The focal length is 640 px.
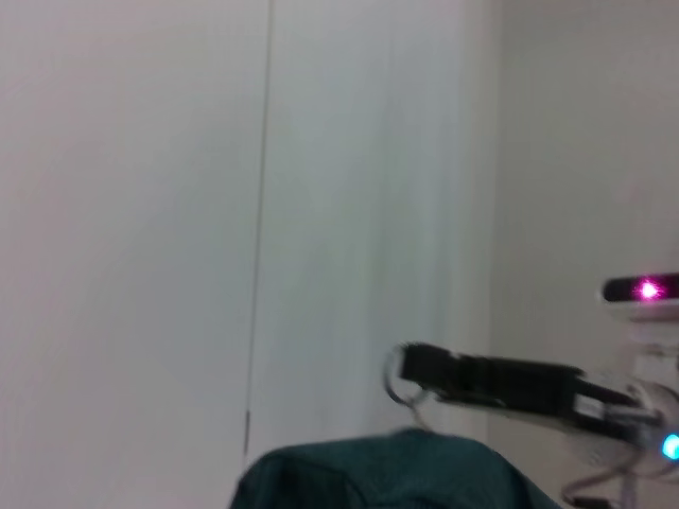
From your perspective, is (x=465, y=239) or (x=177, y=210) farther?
(x=465, y=239)

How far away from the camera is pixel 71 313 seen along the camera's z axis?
46.1 centimetres

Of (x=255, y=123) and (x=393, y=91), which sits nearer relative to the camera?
(x=255, y=123)

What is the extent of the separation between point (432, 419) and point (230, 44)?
2.637ft

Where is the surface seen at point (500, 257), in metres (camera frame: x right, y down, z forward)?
(0.397, -0.001, 1.536)

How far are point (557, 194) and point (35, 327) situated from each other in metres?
1.285

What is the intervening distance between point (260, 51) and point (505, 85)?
1022 millimetres

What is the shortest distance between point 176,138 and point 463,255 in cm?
86.0

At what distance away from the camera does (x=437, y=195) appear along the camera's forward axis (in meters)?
1.147

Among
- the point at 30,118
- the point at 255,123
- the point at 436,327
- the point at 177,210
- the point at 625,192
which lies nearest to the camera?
the point at 30,118

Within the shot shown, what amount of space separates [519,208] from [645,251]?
28.3 cm

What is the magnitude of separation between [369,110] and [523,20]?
83.9 centimetres

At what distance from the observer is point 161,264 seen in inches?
21.22

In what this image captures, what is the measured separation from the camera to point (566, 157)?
1482 millimetres

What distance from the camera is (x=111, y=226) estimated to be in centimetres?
49.1

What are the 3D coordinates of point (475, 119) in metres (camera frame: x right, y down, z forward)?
(0.293, -0.284, 1.333)

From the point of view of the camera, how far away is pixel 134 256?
512 millimetres

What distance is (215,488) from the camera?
2.036ft

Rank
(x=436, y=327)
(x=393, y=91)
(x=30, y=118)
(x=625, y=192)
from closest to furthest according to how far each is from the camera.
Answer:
(x=30, y=118) → (x=393, y=91) → (x=436, y=327) → (x=625, y=192)

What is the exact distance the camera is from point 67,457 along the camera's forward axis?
0.464 m

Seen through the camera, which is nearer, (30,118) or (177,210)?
(30,118)

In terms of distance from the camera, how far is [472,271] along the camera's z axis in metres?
1.379

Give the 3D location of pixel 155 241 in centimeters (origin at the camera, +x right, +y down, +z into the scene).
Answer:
(-14.6, -1.3, 53.2)
